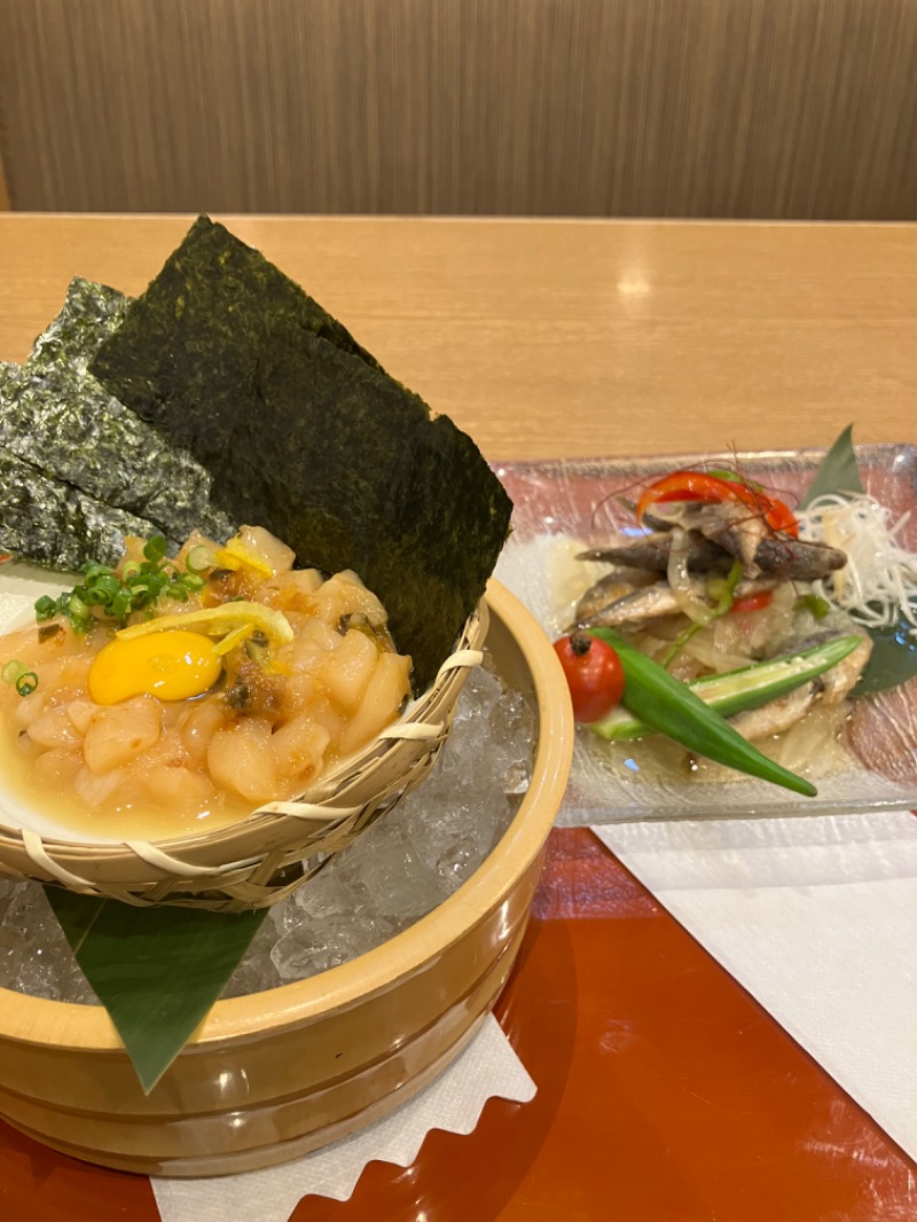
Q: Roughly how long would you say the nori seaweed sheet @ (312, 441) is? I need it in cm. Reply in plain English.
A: End to end, the nori seaweed sheet @ (312, 441) spans about 9.5 centimetres.
